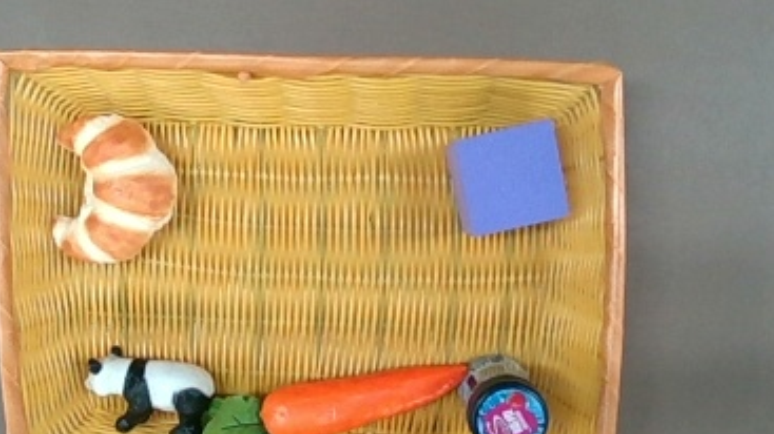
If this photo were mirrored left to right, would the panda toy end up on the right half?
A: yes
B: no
A: yes
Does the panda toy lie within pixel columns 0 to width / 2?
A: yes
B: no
A: yes
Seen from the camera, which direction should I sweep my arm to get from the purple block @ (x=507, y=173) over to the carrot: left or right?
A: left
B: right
A: left
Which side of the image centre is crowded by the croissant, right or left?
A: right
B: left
B: left
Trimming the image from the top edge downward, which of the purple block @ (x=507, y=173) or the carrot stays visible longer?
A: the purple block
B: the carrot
B: the carrot
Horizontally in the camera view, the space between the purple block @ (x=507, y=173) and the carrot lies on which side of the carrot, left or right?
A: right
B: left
A: right
